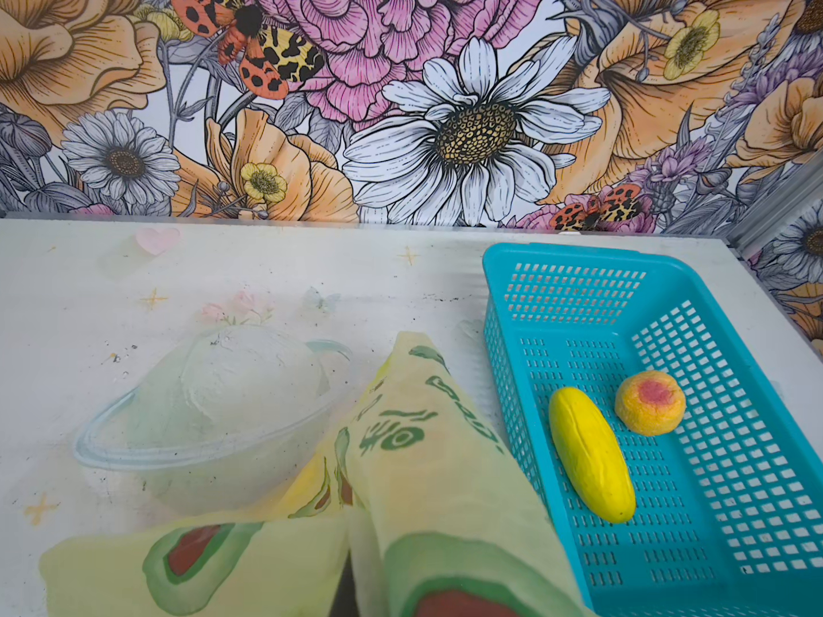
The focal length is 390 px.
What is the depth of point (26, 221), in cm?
49.2
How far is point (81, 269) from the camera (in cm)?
46.3
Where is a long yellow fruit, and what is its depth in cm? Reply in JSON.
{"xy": [582, 436], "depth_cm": 37.5}
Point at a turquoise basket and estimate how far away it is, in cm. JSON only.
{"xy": [743, 574], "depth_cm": 36.2}
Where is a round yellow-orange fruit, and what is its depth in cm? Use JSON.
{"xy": [648, 397], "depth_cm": 40.6}
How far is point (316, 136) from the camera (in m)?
0.489
